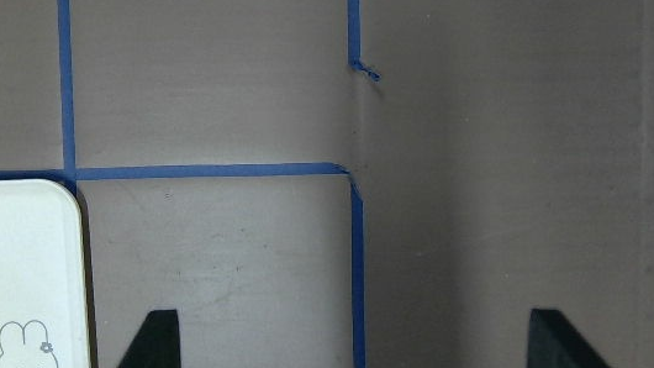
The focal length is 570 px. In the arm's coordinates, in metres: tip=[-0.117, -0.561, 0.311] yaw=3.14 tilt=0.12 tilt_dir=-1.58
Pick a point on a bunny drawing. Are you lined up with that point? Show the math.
Bunny drawing: at (28, 361)
Where the gripper would land: (333, 185)
Error right in the picture ≈ -0.264 m
Error up in the picture ≈ -0.145 m
Picture right, in the arm's axes = (cos(yaw), sin(yaw)) = (cos(3.14), sin(3.14)) = (-1.000, 0.002)
Picture up, in the arm's axes = (-sin(yaw), cos(yaw)) = (-0.002, -1.000)
Move = error right × picture right + error up × picture up = -0.264 × (-1.000, 0.002) + (-0.145) × (-0.002, -1.000) = (0.264, 0.144) m
Target = tip + move = (-0.117, -0.561) + (0.264, 0.144) = (0.147, -0.417) m
Length of the move = √(0.264² + 0.144²) = 0.301 m
Lined up (within 0.02 m)? 0.301 ≥ 0.02, so no
